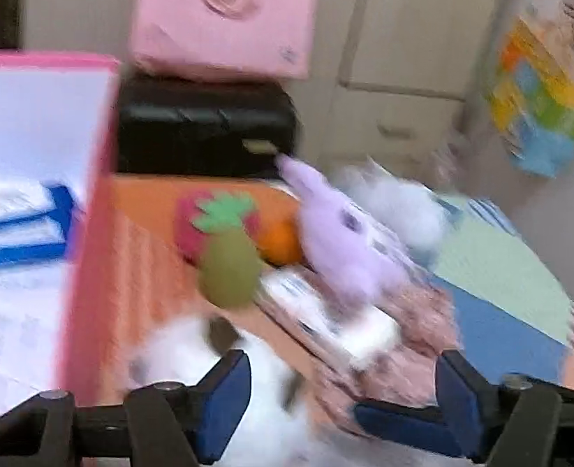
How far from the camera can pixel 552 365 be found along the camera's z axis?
32.9 centimetres

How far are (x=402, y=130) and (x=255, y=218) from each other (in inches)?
38.88

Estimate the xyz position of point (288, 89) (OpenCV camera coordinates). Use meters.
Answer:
(0.001, -0.318, 1.127)

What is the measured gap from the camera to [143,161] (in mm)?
896

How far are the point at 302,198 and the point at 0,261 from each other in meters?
0.20

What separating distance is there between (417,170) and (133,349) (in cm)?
116.3

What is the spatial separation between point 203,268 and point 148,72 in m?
0.70

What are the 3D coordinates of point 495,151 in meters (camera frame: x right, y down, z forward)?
(0.491, -0.197, 1.156)

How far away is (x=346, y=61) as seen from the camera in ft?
3.67

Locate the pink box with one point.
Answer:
(88, 256)

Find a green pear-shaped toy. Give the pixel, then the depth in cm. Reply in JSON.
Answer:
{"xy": [231, 266], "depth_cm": 31.2}

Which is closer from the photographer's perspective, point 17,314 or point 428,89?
point 17,314

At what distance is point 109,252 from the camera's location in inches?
12.78

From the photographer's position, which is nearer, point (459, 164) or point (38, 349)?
point (38, 349)

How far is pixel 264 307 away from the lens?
0.33m

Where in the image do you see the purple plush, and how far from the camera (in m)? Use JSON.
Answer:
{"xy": [346, 242], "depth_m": 0.286}

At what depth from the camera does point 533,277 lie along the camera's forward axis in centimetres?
41.5

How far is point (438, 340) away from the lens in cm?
28.1

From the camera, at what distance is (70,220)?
1.102 ft
